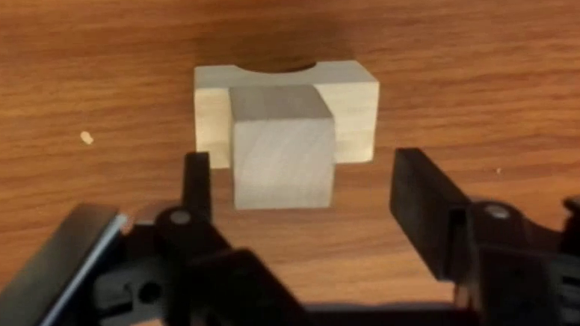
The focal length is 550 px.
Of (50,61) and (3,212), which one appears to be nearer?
(50,61)

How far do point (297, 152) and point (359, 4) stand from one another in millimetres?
77

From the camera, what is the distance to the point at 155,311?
120 mm

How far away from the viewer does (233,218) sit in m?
0.231

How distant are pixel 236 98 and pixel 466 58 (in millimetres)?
98

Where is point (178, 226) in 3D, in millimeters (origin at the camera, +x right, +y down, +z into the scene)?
(-24, 14, 116)

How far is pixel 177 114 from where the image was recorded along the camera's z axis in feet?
0.682

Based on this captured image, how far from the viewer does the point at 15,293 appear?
0.091 m

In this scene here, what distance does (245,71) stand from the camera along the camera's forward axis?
195 mm

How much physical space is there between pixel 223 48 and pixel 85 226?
0.354ft

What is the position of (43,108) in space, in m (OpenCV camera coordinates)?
(-0.094, -0.020, 0.199)

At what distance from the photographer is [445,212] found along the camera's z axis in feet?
0.461

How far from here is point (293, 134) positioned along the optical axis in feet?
0.493

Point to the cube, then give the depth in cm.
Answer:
(284, 160), 15.3 cm

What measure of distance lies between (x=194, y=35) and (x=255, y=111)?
0.058m

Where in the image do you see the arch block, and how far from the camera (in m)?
[357, 117], 0.185 m

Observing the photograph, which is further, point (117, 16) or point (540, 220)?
point (540, 220)

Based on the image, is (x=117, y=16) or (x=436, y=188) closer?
(x=436, y=188)

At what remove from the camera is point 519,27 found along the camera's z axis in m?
0.214
